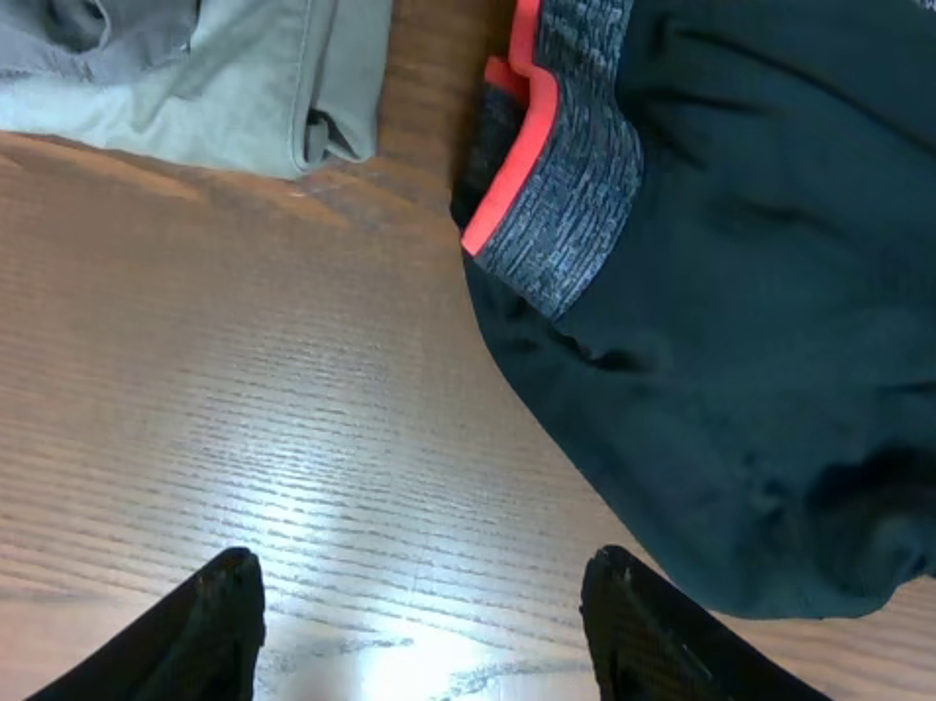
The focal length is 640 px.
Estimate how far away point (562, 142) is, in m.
0.225
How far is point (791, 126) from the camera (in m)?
0.276
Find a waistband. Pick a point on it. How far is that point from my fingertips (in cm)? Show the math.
Where the fingertips would meet: pixel (420, 580), depth ≈ 9.5 cm
Waistband: pixel (560, 197), depth ≈ 23.2 cm
Ahead = object depth - fingertip depth = 23.2 - 9.5 = 13.7 cm
Right of the fingertips ≈ 5.0 cm
Down from the fingertips ≈ -9.1 cm
Straight-line distance = √(ahead² + right² + down²) = √(13.7² + 5.0² + (-9.1)²) = 17.2 cm
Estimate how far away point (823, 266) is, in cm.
28.4
